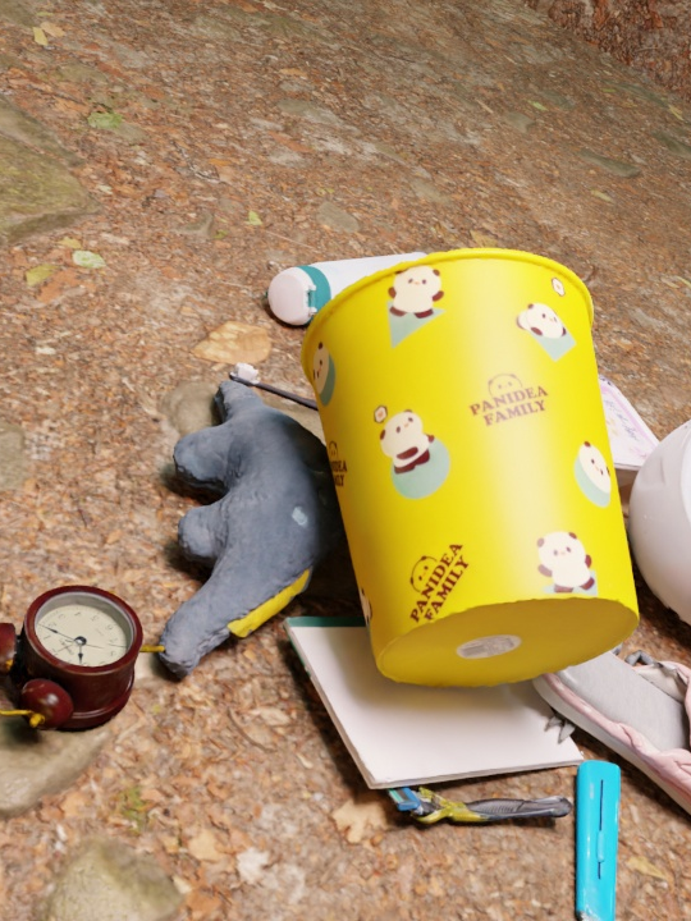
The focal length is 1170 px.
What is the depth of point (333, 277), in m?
1.258
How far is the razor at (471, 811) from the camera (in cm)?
81.0
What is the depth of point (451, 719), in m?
0.869
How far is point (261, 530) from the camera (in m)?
0.888
